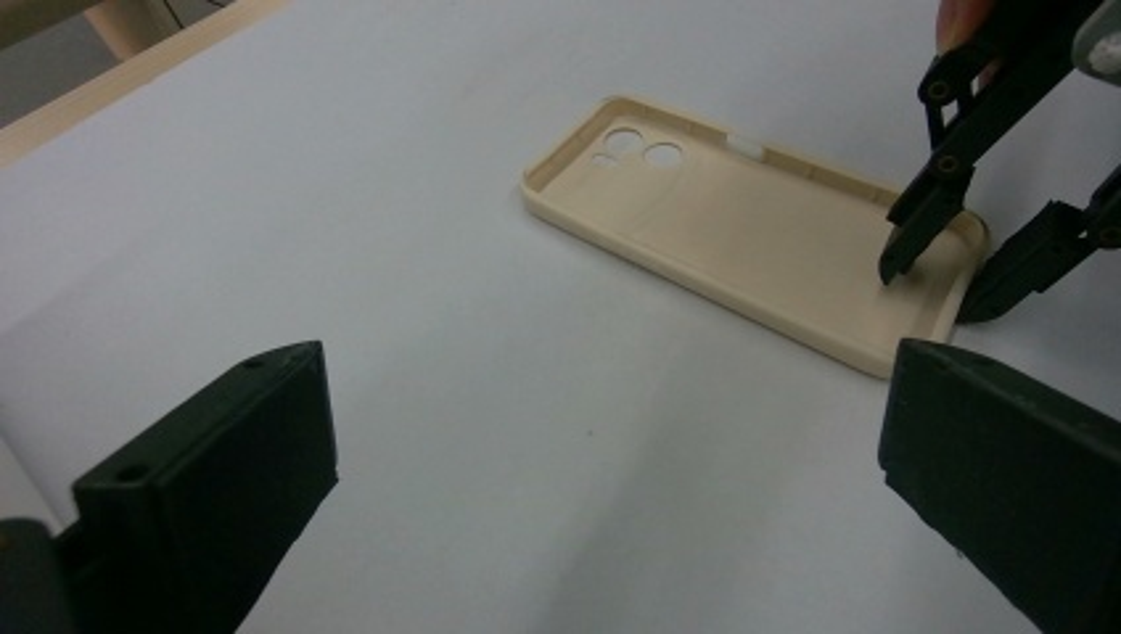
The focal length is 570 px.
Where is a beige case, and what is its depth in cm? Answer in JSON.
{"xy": [757, 225], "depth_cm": 22.9}
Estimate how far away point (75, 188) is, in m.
0.29
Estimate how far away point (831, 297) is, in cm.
20.5
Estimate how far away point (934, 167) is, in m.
0.17
